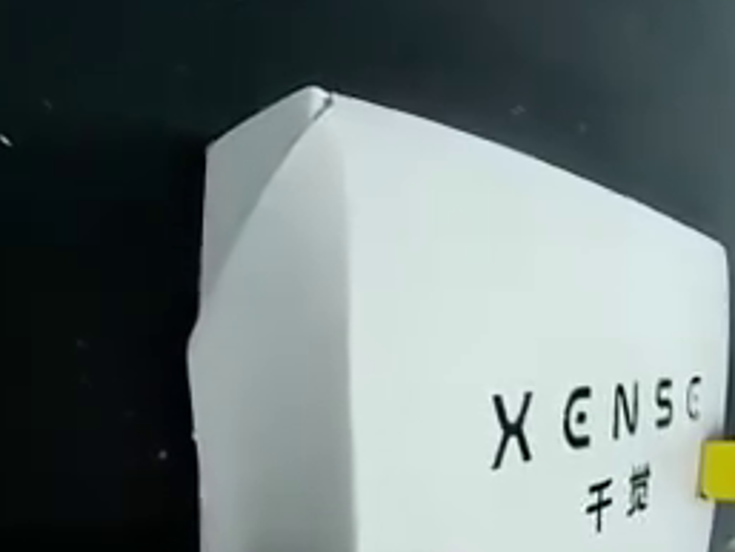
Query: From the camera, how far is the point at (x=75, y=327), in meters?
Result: 0.106 m
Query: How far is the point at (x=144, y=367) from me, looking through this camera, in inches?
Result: 4.5 in
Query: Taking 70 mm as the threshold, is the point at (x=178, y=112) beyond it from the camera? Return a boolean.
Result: true
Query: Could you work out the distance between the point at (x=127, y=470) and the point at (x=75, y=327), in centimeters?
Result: 3.0 cm
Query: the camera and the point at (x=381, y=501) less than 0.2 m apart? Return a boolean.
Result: true
